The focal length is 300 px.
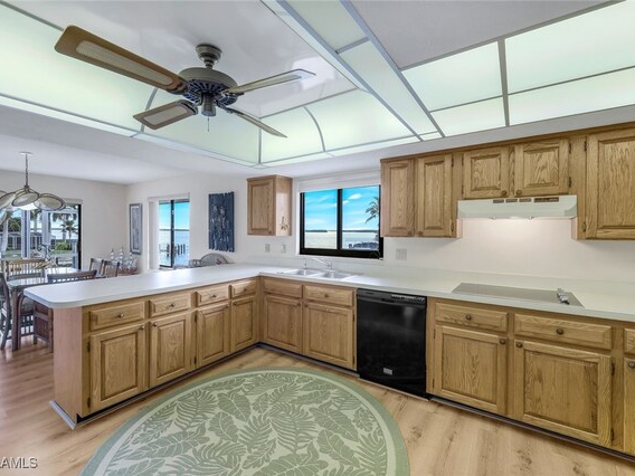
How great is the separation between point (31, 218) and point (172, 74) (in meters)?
6.46

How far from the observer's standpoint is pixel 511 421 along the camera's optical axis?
223cm

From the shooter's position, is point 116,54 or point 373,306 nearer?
point 116,54

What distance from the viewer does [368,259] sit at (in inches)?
139

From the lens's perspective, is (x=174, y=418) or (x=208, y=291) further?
(x=208, y=291)

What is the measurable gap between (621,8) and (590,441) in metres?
2.47

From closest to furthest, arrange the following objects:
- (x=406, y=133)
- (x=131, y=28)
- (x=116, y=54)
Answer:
(x=116, y=54) < (x=131, y=28) < (x=406, y=133)

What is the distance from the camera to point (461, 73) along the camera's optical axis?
5.77 ft

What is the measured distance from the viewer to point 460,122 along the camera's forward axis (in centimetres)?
234

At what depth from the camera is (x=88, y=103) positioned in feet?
7.28

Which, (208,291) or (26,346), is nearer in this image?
(208,291)

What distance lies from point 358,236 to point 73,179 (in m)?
6.01

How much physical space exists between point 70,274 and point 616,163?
539cm

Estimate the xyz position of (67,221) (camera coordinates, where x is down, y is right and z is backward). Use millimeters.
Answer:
(-338, -5222, -6175)

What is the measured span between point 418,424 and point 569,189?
84.4 inches

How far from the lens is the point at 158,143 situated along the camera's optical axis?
2.77m

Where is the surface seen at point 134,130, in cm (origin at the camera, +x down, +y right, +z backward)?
(-90, -152, -246)

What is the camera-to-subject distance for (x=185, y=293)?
110 inches

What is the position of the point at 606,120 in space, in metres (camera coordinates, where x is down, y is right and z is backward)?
(-0.83, 2.02, -2.08)

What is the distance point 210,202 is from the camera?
4877 millimetres

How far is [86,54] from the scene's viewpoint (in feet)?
3.91

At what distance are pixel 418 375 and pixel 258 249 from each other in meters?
2.75

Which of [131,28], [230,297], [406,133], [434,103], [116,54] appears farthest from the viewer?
[230,297]
